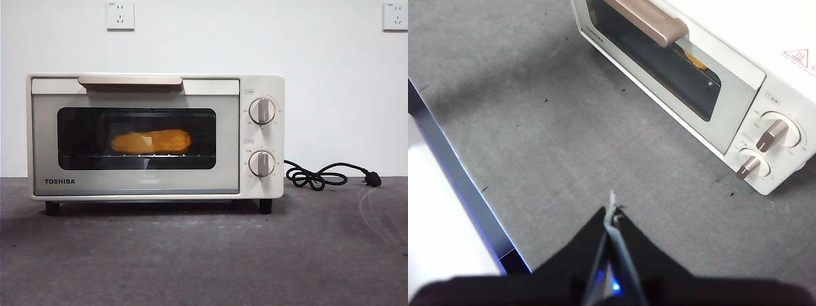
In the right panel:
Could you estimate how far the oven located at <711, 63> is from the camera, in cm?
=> 29.1cm
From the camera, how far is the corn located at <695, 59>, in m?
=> 0.308m
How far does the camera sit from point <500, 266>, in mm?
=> 397mm
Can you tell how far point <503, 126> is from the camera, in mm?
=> 476mm
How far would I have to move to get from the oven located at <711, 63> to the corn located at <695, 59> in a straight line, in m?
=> 0.022m
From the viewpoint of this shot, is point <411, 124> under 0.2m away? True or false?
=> false
